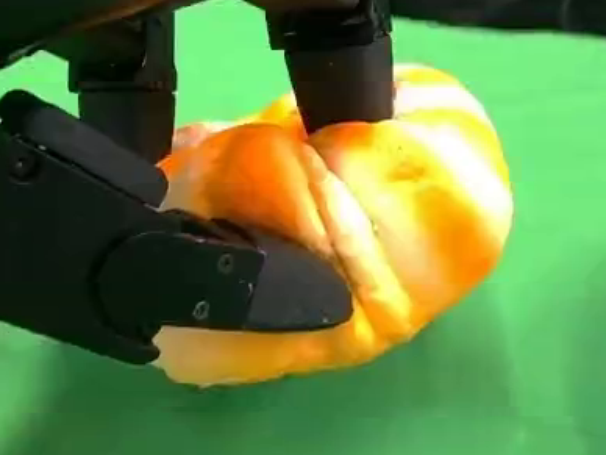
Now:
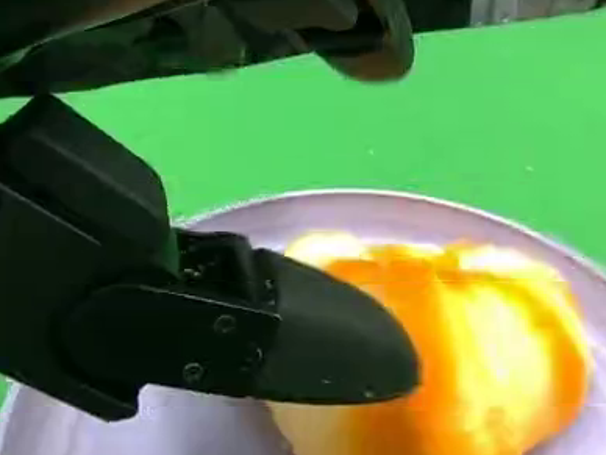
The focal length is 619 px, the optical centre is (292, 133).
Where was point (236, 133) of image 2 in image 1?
out of view
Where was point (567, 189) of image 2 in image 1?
out of view
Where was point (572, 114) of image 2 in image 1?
out of view
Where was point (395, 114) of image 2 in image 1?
out of view
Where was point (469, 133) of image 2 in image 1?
out of view
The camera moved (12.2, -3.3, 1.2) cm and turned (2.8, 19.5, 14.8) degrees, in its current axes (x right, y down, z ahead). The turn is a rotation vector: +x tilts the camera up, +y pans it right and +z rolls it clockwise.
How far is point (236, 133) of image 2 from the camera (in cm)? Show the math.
Match in image 1: out of view, so can't triangulate
Depth ≈ 38.8 cm
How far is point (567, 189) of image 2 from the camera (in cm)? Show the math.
Match in image 1: out of view, so can't triangulate
Depth ≈ 30.7 cm
